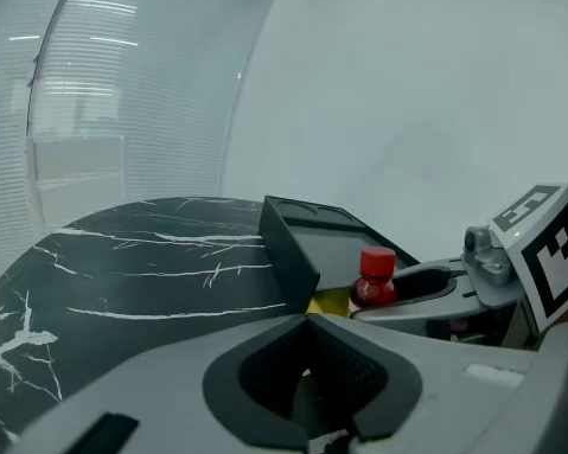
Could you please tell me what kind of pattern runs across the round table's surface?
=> White, marble-like veins
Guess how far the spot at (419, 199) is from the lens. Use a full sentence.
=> Seen from the camera, the spot at (419, 199) lies at a depth of 23.6 inches.
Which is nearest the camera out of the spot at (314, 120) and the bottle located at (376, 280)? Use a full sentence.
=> Between the spot at (314, 120) and the bottle located at (376, 280), the one closer to the camera is the bottle located at (376, 280).
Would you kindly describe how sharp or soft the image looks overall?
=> Slightly soft and hazy
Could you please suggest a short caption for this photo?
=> Robot gripper beside a dark tabletop
